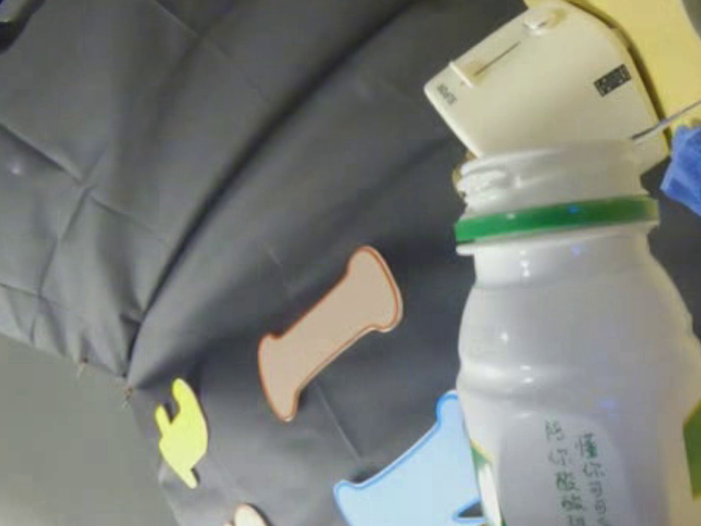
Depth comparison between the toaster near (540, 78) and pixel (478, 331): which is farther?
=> The toaster near (540, 78) lies farther out.
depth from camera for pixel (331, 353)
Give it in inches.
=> Roughly 29.8 inches.
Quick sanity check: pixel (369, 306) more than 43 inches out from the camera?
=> no
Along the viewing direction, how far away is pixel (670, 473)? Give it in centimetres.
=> Depth: 6.5 centimetres.
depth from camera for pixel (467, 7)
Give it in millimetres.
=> Depth: 753 millimetres.
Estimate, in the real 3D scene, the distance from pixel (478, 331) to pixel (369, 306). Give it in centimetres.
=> Close to 63.1 centimetres.
